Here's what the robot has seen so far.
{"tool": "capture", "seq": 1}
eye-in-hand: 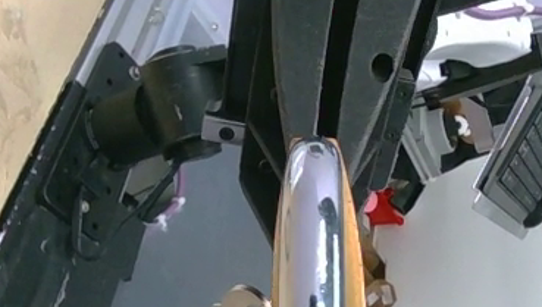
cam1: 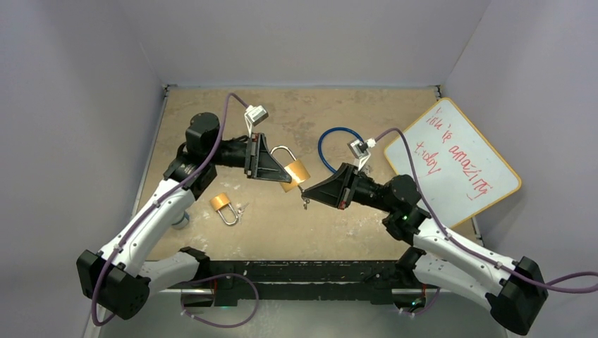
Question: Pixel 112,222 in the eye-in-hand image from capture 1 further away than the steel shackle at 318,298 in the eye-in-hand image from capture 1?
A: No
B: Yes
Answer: B

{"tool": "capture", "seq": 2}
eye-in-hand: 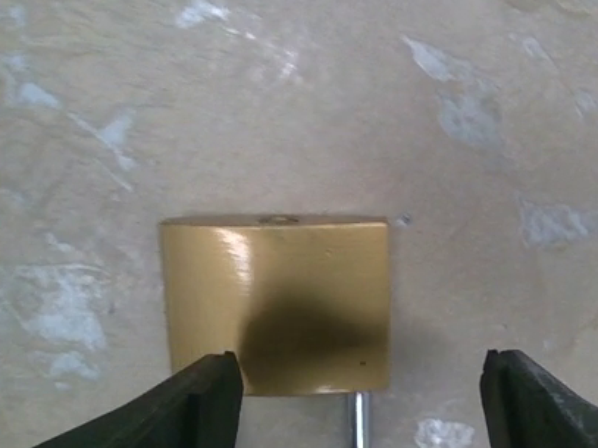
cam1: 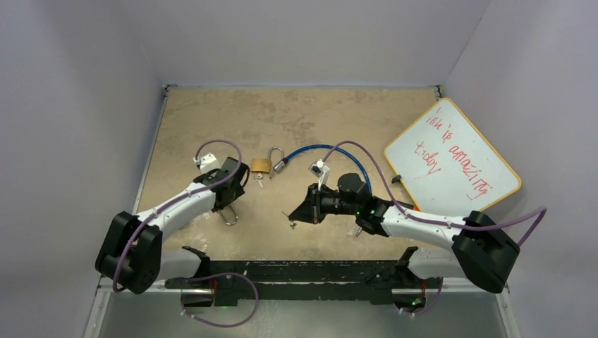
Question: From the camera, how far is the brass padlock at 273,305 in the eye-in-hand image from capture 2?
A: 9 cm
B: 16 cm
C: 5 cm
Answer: B

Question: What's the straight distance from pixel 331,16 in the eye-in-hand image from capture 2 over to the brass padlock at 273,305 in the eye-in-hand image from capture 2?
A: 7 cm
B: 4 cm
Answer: A

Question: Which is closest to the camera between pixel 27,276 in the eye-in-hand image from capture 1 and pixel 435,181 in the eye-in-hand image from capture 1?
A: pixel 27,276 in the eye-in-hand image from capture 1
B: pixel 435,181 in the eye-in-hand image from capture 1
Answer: A

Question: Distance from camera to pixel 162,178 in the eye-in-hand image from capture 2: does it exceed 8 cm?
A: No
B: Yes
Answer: B

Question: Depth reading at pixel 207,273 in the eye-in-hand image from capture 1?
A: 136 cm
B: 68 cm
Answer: B

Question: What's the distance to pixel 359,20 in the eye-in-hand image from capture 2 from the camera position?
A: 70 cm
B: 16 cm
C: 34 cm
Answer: B

